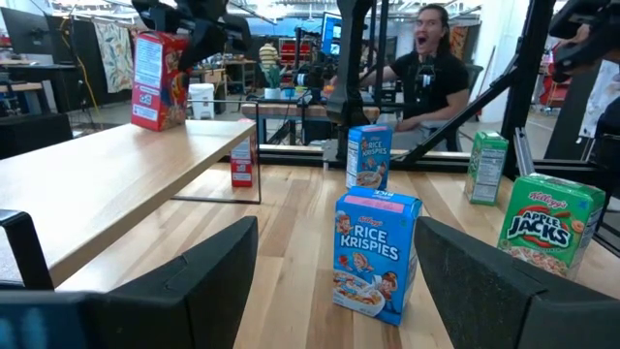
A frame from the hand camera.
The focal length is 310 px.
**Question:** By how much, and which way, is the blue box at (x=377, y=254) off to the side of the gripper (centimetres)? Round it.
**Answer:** 5 centimetres to the right

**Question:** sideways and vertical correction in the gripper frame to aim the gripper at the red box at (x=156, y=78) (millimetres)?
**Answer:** 219 millimetres to the left, 38 millimetres up

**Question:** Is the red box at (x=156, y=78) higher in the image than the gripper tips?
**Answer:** yes

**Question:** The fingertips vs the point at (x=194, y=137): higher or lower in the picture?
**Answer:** lower

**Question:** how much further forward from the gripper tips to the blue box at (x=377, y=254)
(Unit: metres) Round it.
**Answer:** about 0.15 metres

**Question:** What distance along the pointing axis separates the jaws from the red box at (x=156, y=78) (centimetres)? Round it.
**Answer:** about 34 centimetres

